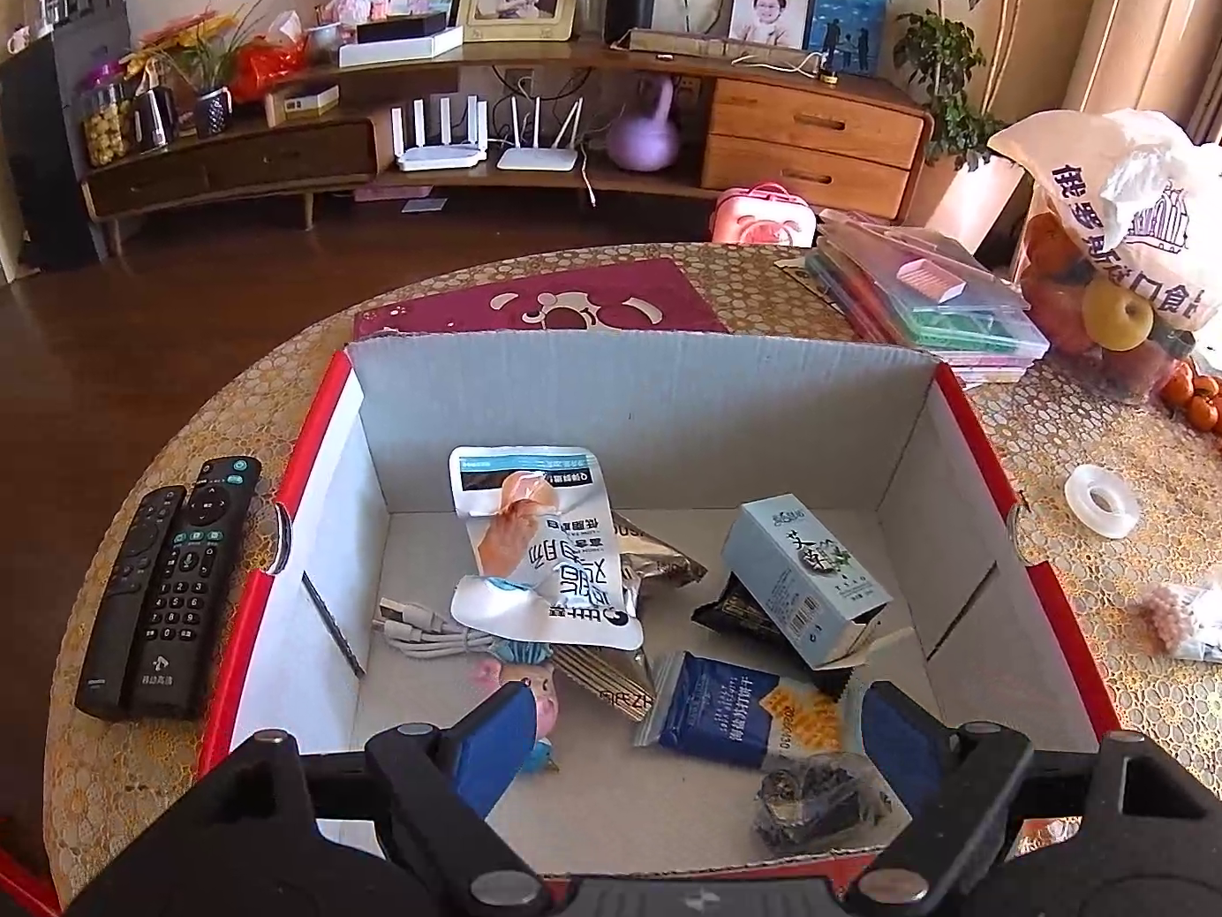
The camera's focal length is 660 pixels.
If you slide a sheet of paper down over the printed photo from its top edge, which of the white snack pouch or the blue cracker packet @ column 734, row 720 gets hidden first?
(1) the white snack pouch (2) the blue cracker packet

(1)

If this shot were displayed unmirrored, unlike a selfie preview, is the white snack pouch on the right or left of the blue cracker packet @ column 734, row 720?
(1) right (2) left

(2)

